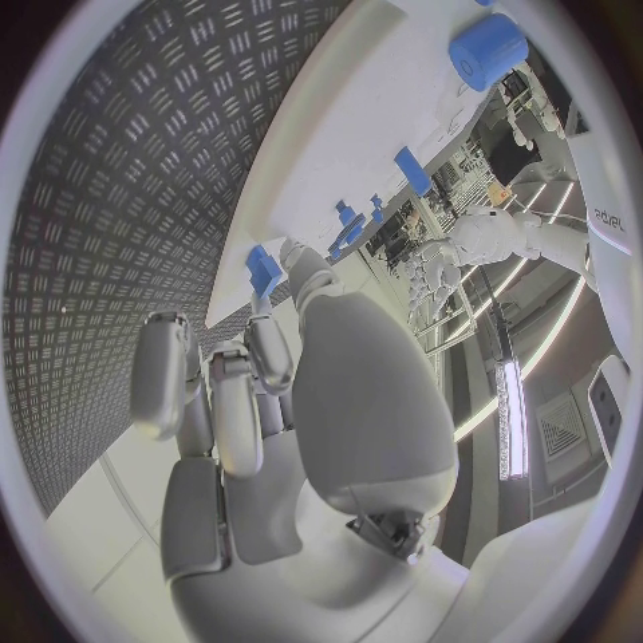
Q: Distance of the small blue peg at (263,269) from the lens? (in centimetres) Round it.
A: Roughly 12 centimetres.
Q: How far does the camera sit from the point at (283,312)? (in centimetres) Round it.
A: 107 centimetres or so.
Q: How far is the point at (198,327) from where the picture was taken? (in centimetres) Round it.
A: About 16 centimetres from the camera.
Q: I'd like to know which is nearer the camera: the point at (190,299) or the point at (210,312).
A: The point at (190,299) is closest.
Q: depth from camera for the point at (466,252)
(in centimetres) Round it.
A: Roughly 29 centimetres from the viewpoint.
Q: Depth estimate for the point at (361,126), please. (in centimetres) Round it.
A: 7 centimetres.
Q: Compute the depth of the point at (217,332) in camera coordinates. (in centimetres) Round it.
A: The camera is 23 centimetres from the point at (217,332).
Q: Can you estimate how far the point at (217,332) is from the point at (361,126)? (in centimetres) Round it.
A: It comes to 24 centimetres.
